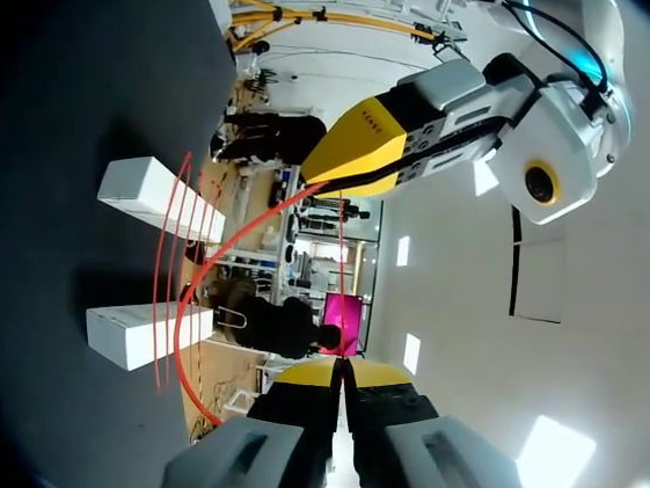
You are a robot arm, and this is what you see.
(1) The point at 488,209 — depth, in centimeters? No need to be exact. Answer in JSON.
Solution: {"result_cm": 206}
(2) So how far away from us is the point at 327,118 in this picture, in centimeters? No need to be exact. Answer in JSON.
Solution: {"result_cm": 324}
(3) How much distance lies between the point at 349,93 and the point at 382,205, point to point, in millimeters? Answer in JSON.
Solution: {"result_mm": 3167}
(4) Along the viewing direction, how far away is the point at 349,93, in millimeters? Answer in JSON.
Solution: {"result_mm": 2619}
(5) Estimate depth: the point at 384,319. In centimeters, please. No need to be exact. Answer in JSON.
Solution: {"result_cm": 521}
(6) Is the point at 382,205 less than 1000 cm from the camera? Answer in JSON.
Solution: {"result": true}
